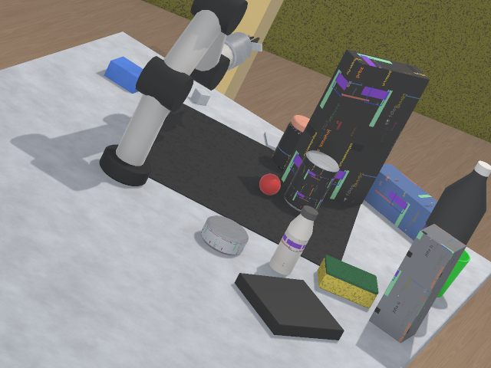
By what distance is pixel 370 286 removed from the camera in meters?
3.187

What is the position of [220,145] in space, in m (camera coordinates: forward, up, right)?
(3.552, 0.080, -0.052)

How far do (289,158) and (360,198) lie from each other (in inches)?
7.48

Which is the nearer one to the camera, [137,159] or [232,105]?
[137,159]

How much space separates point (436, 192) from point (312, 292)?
324.9cm

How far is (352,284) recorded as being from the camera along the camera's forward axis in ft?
10.409

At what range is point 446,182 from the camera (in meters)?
6.416

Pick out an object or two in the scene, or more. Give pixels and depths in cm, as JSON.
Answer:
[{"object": "sponge", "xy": [347, 281], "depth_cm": 316.9}, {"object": "can", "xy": [224, 235], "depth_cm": 310.6}]

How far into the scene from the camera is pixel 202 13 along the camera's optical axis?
316.4cm

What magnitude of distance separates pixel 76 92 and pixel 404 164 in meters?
3.075

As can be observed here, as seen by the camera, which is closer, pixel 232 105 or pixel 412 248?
pixel 412 248

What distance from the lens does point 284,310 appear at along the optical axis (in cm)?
298.1

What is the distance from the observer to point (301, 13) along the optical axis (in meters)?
6.743

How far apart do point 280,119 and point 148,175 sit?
303.5 centimetres

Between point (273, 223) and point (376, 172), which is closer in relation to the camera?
point (273, 223)

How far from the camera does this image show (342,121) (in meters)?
3.456

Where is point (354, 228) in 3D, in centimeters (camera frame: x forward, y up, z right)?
(349.2, -9.2, 22.3)

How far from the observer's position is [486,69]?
6911mm
